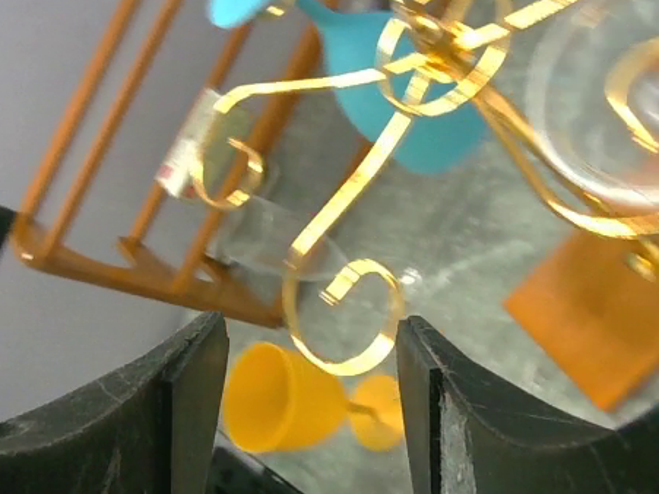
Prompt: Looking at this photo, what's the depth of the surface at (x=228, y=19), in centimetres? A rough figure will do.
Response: 29 centimetres.

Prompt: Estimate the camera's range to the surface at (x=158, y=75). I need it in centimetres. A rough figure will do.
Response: Its depth is about 76 centimetres.

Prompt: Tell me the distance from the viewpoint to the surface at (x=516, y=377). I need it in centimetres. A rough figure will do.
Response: It's roughly 49 centimetres from the lens.

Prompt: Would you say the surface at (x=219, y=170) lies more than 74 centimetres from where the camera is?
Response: Nope.

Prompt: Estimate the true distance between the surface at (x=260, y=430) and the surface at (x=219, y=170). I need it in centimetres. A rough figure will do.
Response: 26 centimetres or so.

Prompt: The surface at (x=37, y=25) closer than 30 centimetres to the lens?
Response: Nope.

